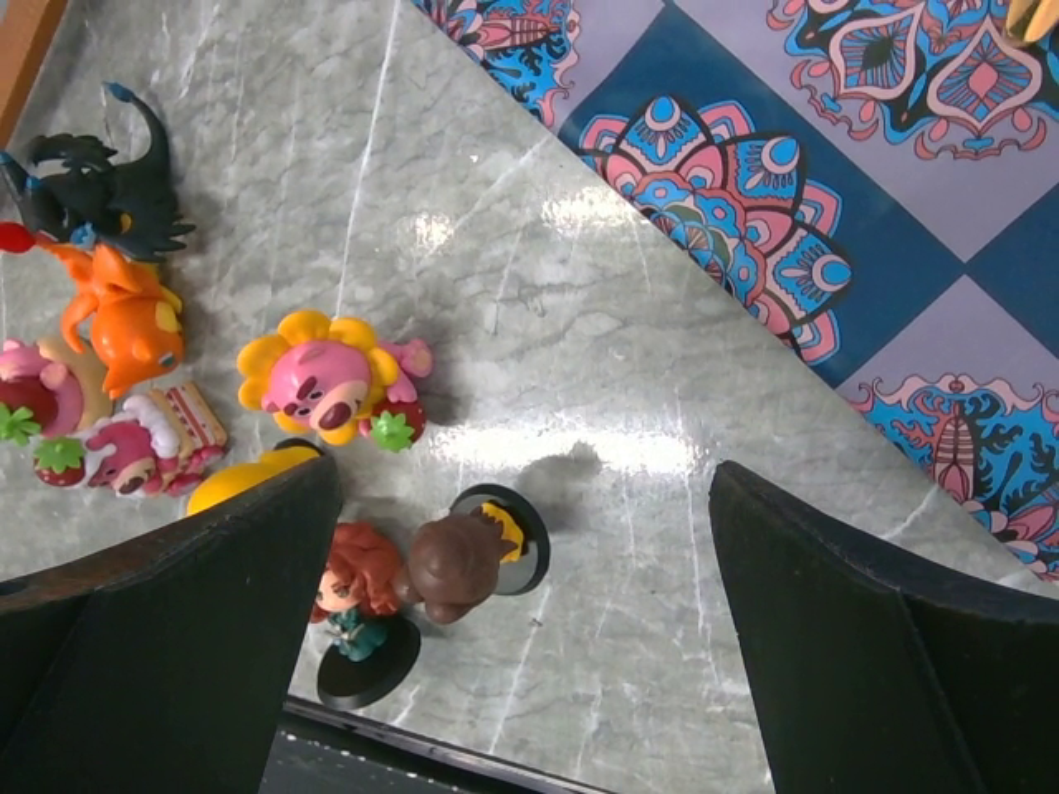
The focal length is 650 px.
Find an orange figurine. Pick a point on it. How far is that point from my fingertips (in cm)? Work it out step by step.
Where the fingertips would meet: at (518, 474), depth: about 14.9 cm
Orange figurine: at (138, 339), depth: about 29.2 cm
Ahead = object depth - fingertip depth = 29.2 - 14.9 = 14.3 cm
Right of the fingertips: about -17.8 cm
Down from the fingertips: about -4.3 cm
Total distance = sqrt(ahead^2 + right^2 + down^2) = sqrt(14.3^2 + (-17.8)^2 + (-4.3)^2) = 23.2 cm
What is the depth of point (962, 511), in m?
0.19
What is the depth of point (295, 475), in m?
0.13
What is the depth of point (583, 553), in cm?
24.7
